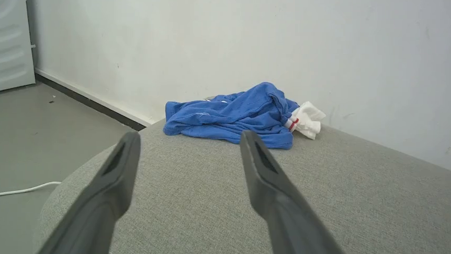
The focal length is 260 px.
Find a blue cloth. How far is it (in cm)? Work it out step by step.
Position in the image: (255, 110)
Edge pixels: (168, 102), (289, 117)
Apparent size = sqrt((289 - 168)**2 + (117 - 102)**2) = 122 px
Actual size ~ 22.8 cm
Depth = focal length * actual size / apparent size = 260 * 22.8 / 122 = 48.6 cm
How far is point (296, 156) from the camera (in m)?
0.410
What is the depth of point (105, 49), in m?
1.141
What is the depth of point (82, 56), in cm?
125.0
